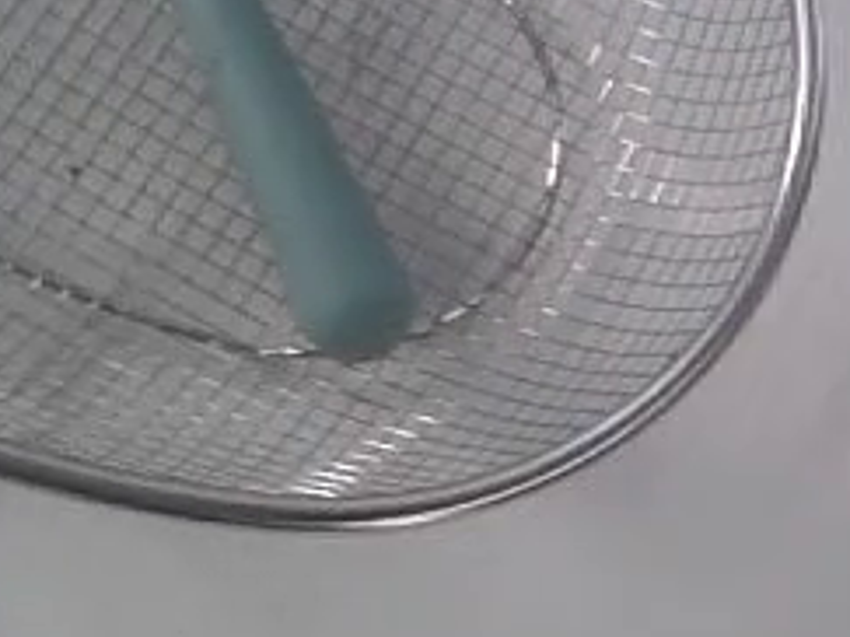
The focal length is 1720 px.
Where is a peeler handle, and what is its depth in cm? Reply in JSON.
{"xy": [348, 285], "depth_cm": 35.6}
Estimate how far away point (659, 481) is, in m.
0.40
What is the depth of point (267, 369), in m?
0.38
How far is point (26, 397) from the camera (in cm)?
36.9
